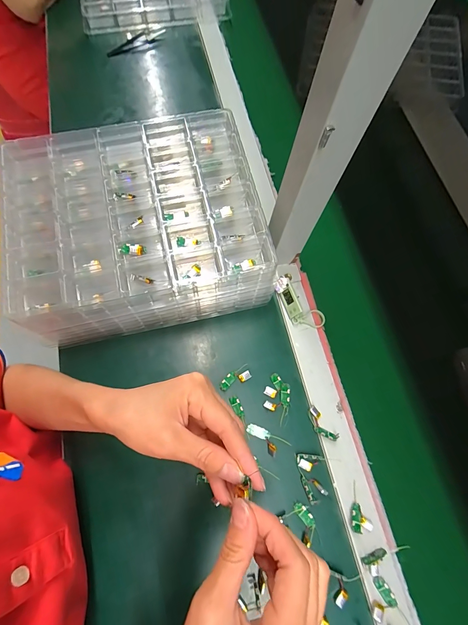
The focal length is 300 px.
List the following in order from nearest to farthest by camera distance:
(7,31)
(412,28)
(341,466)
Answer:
(412,28) → (341,466) → (7,31)

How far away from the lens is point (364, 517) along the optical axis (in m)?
0.327

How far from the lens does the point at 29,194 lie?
0.368 metres

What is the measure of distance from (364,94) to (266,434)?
0.332 m

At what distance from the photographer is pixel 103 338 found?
15.06 inches

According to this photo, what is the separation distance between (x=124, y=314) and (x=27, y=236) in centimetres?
15.2

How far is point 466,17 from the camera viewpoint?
1106mm

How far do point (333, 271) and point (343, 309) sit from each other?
0.071 metres

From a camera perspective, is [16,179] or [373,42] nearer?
[373,42]

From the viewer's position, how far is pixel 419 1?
183 millimetres

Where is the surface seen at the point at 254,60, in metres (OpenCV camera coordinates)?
(0.040, -0.524, 0.654)

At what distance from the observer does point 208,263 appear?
0.347 meters

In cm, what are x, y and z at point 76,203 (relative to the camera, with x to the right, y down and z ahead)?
(-19.8, -13.6, 37.2)

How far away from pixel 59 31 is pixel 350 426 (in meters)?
0.932

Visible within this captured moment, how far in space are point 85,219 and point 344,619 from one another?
0.522m

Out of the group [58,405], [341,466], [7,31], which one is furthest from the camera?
[7,31]

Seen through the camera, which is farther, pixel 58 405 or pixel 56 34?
pixel 56 34

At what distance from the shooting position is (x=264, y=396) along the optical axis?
0.368 metres

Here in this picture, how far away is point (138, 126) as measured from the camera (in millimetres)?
386

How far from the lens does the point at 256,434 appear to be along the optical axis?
0.351 metres

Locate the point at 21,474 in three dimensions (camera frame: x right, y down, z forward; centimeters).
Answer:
(-17.7, 13.4, 23.1)

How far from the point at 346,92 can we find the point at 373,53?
2.3cm

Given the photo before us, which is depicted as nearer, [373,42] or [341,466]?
[373,42]
